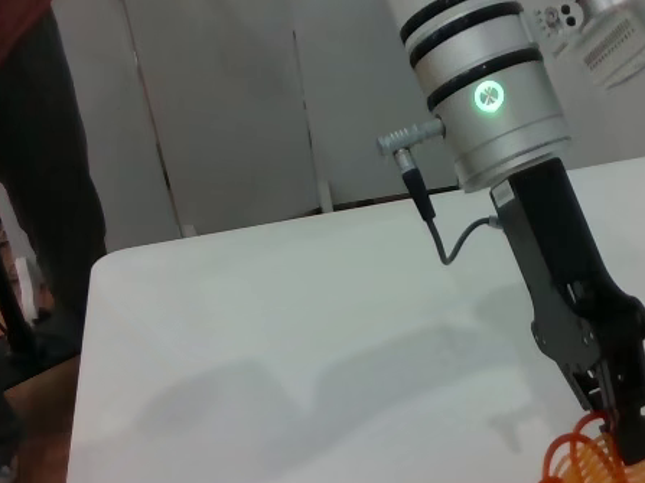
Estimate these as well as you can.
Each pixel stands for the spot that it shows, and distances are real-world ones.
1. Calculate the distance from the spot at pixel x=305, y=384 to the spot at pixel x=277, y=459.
roughly 0.07 metres
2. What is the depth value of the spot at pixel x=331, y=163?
roughly 2.15 metres
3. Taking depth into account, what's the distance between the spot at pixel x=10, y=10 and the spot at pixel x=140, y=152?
roughly 0.78 metres
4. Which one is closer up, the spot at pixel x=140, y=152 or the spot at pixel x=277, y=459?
the spot at pixel x=277, y=459
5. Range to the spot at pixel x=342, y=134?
roughly 2.11 metres
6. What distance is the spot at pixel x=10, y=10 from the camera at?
roughly 1.32 metres
